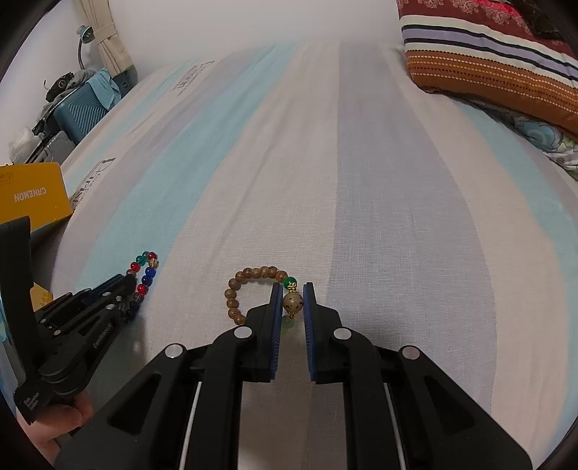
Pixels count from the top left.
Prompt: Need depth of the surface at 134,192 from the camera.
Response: Close to 26.3 centimetres.

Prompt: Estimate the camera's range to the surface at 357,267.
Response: 16.5 centimetres, roughly.

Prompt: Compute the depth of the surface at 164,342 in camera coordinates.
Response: Estimated at 14.0 centimetres.

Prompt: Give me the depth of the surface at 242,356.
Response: 6.7 centimetres from the camera.

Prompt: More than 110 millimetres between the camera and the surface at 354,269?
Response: yep

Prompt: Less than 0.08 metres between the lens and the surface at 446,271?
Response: nope

